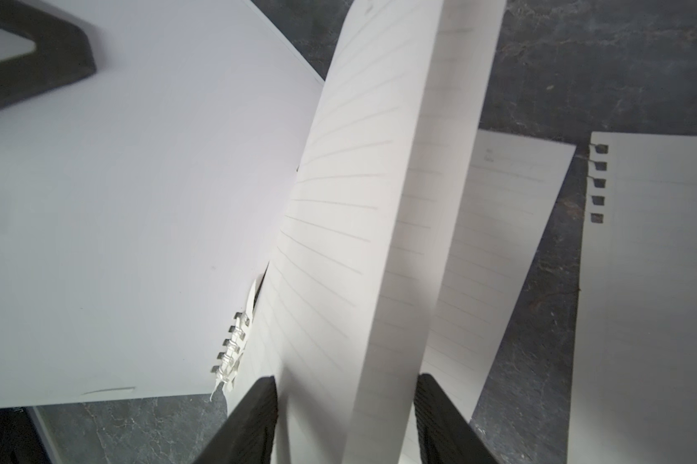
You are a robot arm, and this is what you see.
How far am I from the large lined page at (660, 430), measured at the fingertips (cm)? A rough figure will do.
16

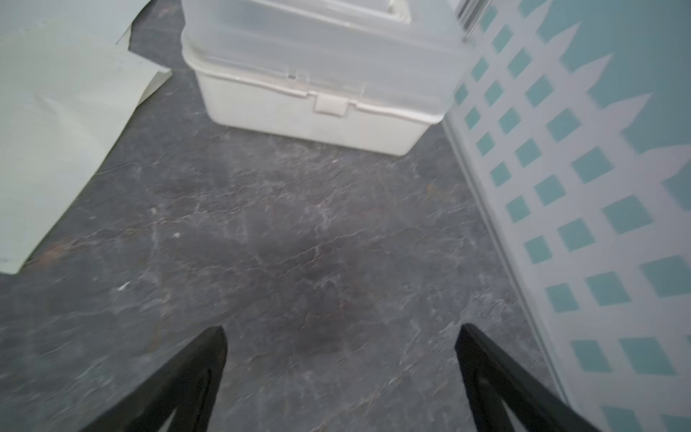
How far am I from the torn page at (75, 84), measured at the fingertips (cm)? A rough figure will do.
36

